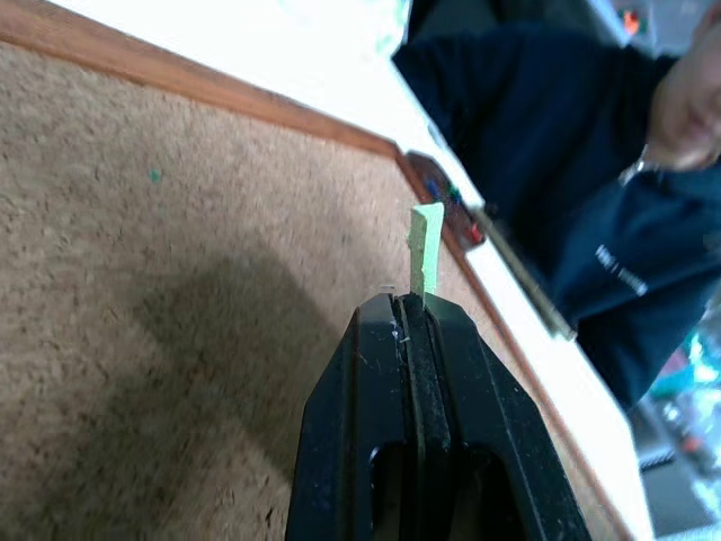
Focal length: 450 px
1. How far away from the viewer does point <180, 328> sit? Tell me briefly.
9.9 cm, roughly.
2. Distance of point <136, 387> from the lens? Tell me briefly.
Roughly 8.4 cm from the viewpoint.
3. Tell me how far it is between point <269, 100> and point <139, 481>. Tell me briefly.
About 15.7 cm apart.
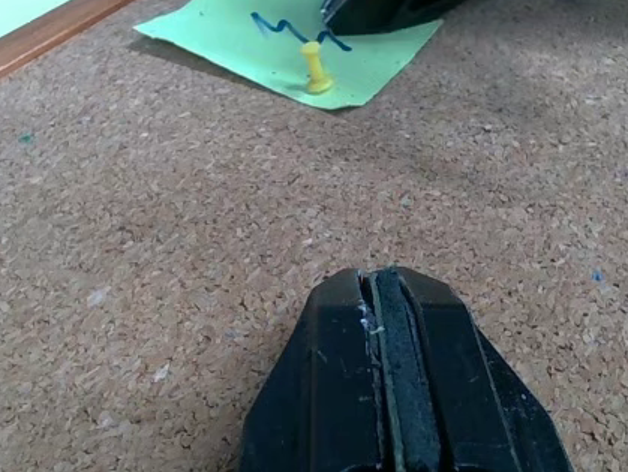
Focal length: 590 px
4. How far away from the viewer does point <549, 399> sit? Tell me briefly.
9.5 cm, roughly.
5. Distance of point <288, 450> from the lens? Tell me briefly.
Roughly 6.6 cm from the viewpoint.
6. Tell me how far it is between point <504, 173> and point <549, 399>. Tell me briefly.
About 5.6 cm apart.
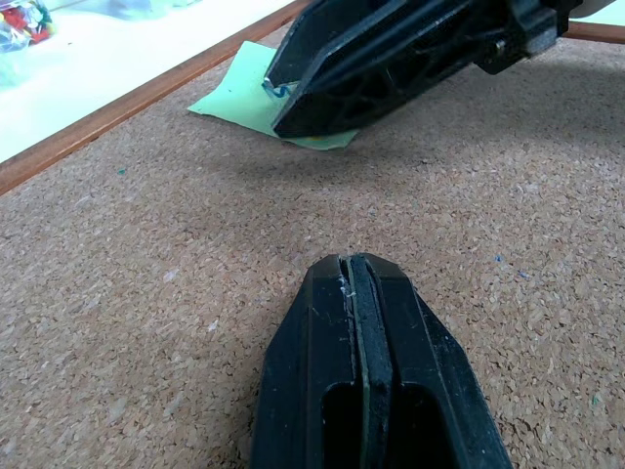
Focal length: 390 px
7. How far away from the viewer does point <30, 194> sit? Tell me briefly.
14.9 cm, roughly.
8. Distance of point <520, 185> from the lens? Tell me briefly.
Roughly 13.0 cm from the viewpoint.
9. Tell me how far it is between point <434, 227> and point <135, 415>. Tell me briefly.
About 9.6 cm apart.
